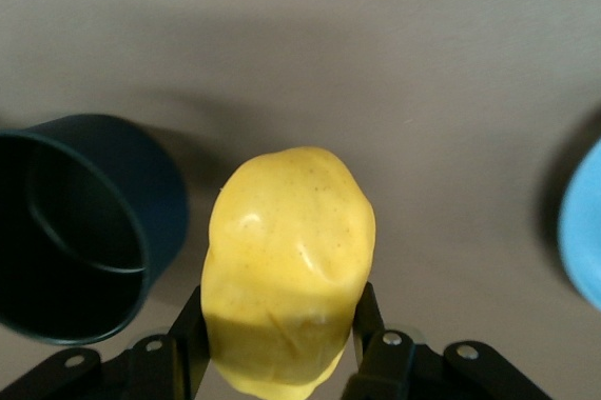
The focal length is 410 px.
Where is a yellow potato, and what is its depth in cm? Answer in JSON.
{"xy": [292, 223], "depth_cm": 12.0}
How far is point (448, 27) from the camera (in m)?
0.283
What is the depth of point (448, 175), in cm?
31.4
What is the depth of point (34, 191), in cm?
35.6
